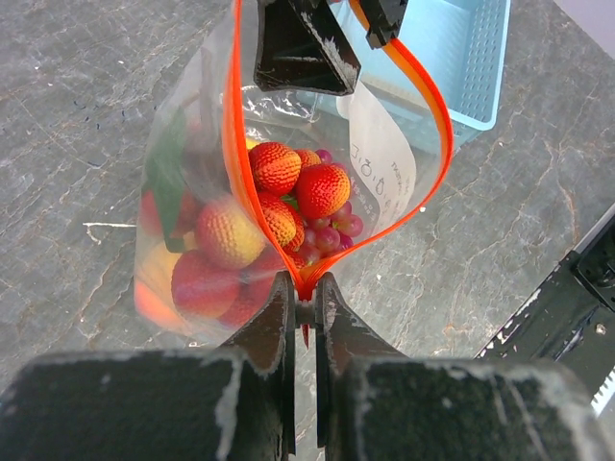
- depth at the point at 69,69 (centimeters): 38.5
- sensor-to-point at 307,372 distance (centimeters): 33.8
- the point at 490,283 vs the point at 325,294 nearer camera: point at 325,294
- depth reading for the point at 65,111 (centimeters): 36.9
- the point at 124,194 depth estimate (centimeters): 35.5
- camera-to-point at 127,45 distance (centimeters): 40.8
